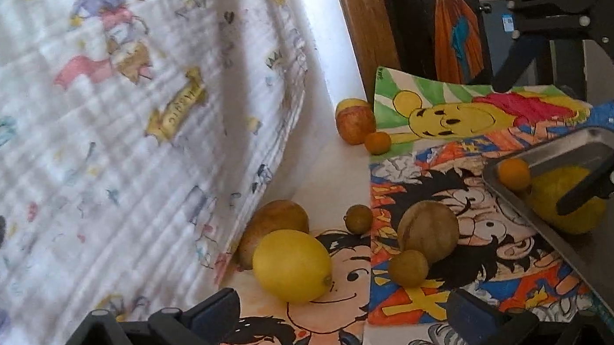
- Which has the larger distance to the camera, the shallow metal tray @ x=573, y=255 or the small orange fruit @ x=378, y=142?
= small orange fruit
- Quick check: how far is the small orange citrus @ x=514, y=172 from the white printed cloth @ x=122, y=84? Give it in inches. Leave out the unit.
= 12.7
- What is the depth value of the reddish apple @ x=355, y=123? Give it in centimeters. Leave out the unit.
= 47.8
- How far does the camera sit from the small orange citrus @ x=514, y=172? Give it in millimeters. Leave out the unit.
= 281
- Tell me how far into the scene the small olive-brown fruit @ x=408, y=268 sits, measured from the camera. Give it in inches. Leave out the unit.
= 8.7
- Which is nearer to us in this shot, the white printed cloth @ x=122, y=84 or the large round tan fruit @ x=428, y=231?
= white printed cloth
